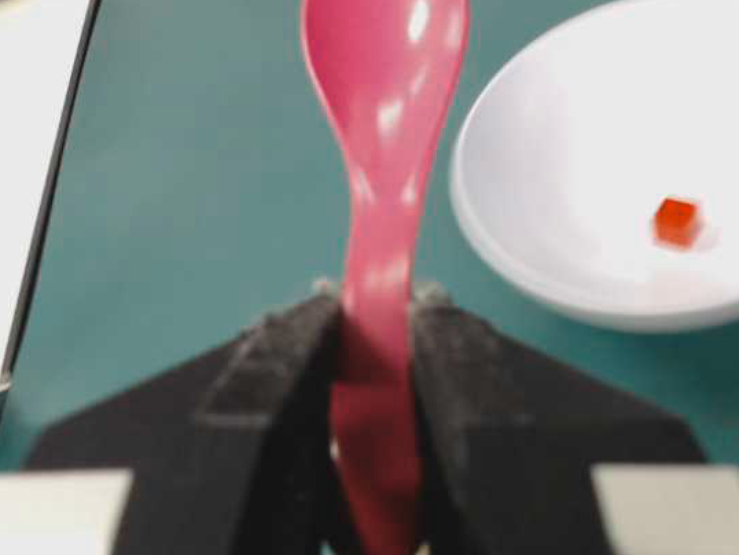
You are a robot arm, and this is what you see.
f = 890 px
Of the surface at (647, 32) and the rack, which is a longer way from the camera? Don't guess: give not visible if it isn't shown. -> not visible
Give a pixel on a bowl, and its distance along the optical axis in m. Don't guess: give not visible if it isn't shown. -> (599, 205), 0.365 m
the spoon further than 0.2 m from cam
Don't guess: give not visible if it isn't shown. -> Nope
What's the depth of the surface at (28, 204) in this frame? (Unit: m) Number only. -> 0.527
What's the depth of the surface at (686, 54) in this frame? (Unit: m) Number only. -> 0.357
